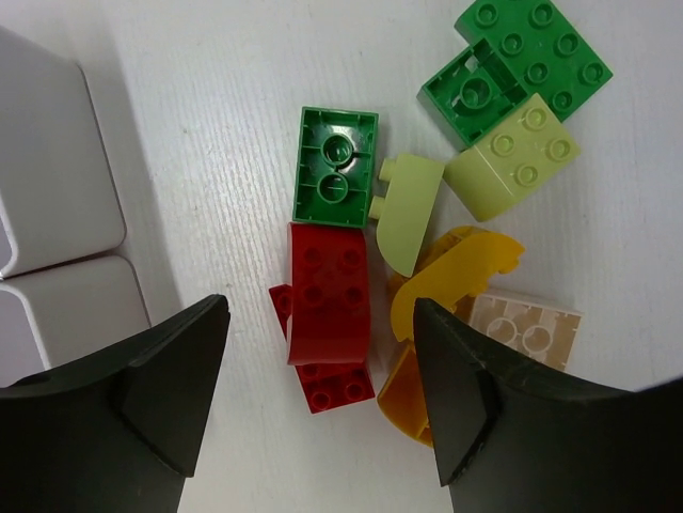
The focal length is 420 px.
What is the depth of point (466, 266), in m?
0.17
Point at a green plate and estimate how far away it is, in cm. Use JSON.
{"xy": [523, 59], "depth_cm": 17.5}
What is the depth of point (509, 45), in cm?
17.5
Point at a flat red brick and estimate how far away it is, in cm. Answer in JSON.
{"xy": [339, 386], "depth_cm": 19.4}
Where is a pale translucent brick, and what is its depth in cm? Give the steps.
Location: (528, 332)
Endpoints: (470, 307), (572, 342)
Apparent span = √((572 - 470)² + (342 - 307)²) = 108 px
Real span ≈ 4.8 cm
Depth = focal length · real span / apparent span = 420 · 4.8 / 108 = 18.7 cm
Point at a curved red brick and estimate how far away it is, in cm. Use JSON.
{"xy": [328, 290], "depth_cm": 16.7}
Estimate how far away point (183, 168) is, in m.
0.20
